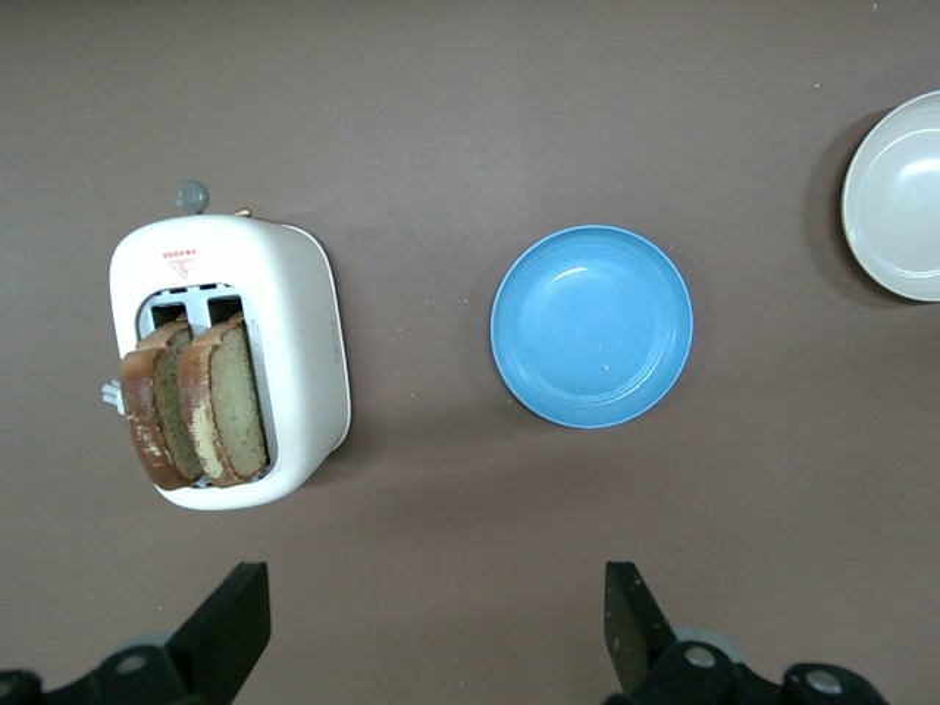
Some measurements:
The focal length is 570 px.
Operator: After the wrist spins the camera 360 degrees about its viewing axis, where does the toaster appear, right or left?
Robot: Left.
Operator: Which way, left or right, is the correct direction to pan the camera to centre the toaster?
Robot: Left.
